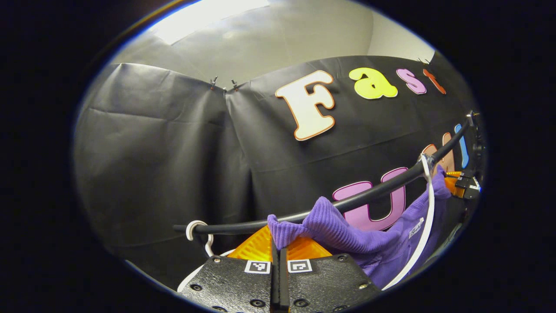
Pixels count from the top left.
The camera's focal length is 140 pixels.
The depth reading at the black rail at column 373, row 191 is 4.5 in.
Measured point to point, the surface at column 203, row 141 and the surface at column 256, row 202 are 12.2 in apart.
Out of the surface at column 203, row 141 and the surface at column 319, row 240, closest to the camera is the surface at column 319, row 240.
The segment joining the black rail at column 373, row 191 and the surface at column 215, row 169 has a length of 16.8 in.
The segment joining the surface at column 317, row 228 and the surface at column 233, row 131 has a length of 22.2 in.
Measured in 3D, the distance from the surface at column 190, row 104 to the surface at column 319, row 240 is 23.8 in.
